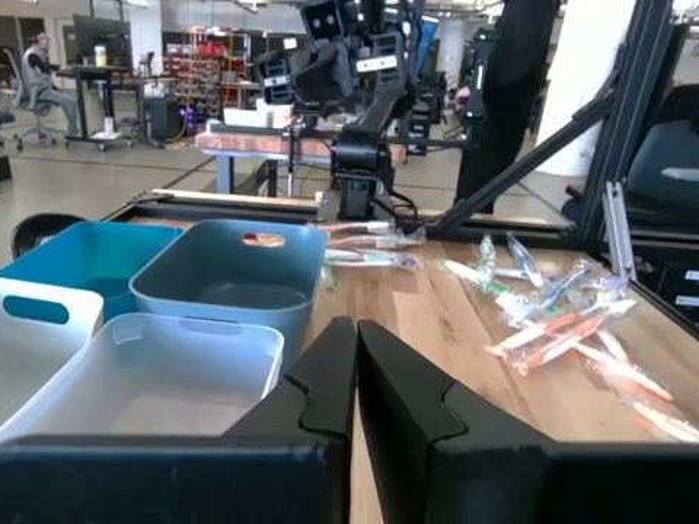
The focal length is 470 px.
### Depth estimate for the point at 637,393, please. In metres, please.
0.438 metres

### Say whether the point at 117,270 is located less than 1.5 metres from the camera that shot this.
yes

